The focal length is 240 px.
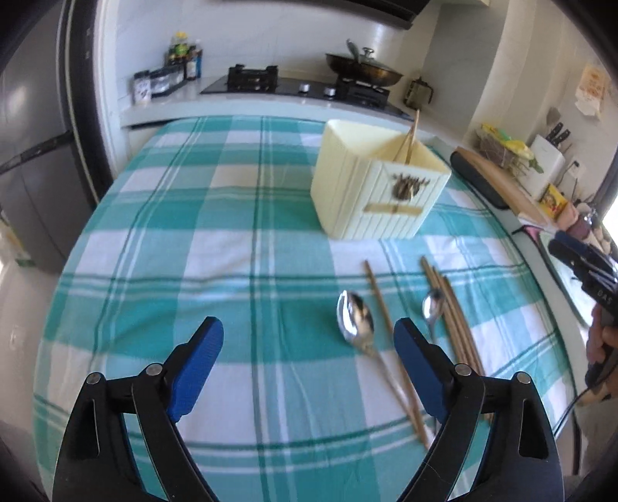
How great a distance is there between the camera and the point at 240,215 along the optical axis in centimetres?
31.8

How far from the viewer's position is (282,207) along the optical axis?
1.130 feet

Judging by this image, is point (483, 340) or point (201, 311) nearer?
point (201, 311)

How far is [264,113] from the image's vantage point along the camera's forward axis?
0.568m

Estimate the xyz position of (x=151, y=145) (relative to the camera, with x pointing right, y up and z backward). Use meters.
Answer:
(-0.359, 0.256, -0.425)

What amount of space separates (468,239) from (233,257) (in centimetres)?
41.8

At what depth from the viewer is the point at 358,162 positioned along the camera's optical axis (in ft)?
0.763

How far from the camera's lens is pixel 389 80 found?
68.0 cm

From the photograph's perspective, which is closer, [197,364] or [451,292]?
[197,364]

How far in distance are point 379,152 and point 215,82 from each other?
2.485ft

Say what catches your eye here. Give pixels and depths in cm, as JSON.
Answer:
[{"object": "small spoon", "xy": [432, 307], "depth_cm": 25.5}, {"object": "teal checked tablecloth", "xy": [193, 239], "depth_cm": 27.7}, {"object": "large spoon", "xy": [355, 320], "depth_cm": 22.5}, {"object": "cream utensil holder", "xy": [377, 185], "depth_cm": 25.3}, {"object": "single chopstick", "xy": [380, 301], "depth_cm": 26.4}]

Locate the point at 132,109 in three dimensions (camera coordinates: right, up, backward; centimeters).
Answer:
(-51.8, 43.3, -46.4)

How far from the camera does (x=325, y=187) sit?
1.007ft

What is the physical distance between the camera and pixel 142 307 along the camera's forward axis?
205 millimetres

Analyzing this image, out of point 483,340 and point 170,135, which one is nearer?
point 483,340

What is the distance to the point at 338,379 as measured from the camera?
0.202m

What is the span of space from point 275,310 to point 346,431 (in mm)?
140

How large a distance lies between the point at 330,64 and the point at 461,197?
2.235 ft
